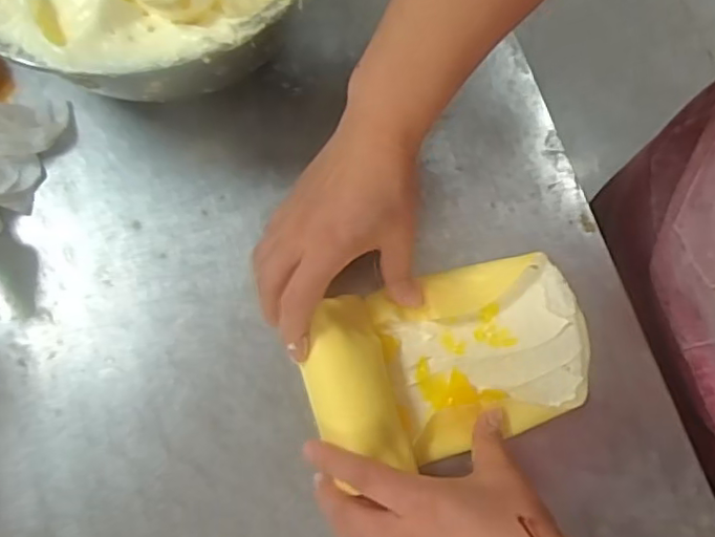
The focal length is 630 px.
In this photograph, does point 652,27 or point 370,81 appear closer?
point 370,81

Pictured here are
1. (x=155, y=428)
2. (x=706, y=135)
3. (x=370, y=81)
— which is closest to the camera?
(x=370, y=81)

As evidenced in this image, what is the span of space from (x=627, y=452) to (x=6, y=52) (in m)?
0.43

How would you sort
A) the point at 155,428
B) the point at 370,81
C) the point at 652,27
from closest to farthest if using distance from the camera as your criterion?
the point at 370,81 < the point at 155,428 < the point at 652,27

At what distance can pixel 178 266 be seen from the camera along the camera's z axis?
1.390 ft

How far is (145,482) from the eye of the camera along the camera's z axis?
387mm

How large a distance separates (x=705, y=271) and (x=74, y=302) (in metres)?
0.42

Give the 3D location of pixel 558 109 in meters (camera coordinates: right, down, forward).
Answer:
(0.390, -0.309, 1.229)

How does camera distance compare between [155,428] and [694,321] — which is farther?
[694,321]

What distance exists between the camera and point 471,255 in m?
0.43

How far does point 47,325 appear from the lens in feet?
1.35

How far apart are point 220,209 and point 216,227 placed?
0.043 ft

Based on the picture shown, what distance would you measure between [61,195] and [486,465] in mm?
329

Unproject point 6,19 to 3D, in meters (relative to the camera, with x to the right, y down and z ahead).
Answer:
(-0.193, -0.137, 0.347)

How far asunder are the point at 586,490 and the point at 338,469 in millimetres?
163

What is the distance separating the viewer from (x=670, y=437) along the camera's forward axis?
1.336 ft

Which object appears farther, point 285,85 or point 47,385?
point 285,85

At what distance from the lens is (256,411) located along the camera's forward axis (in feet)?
1.31

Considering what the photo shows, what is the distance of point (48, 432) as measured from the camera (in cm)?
39.3

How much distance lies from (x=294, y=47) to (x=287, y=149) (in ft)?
0.25

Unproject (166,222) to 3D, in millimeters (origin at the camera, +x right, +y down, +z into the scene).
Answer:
(-130, -31, 430)

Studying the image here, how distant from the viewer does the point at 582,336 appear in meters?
0.41

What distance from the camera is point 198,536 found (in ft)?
1.25
